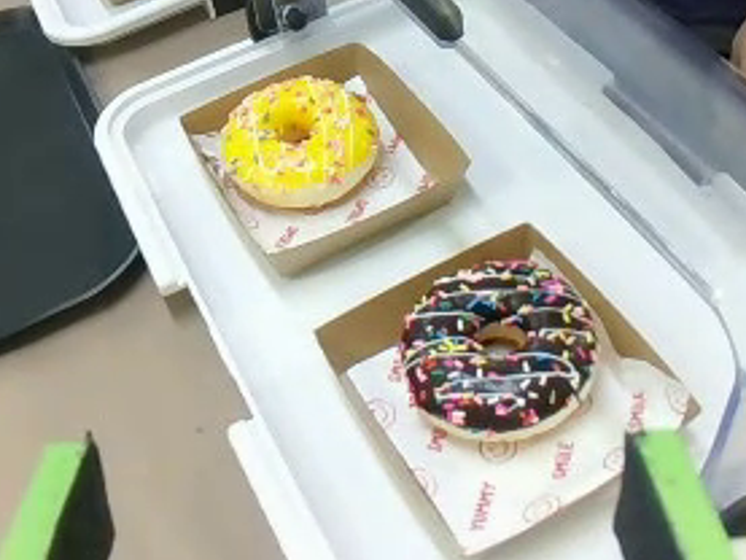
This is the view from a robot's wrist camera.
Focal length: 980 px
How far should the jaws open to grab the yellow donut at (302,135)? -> Roughly 9.1 centimeters.
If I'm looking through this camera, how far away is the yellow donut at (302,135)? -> Close to 59.0 centimeters.
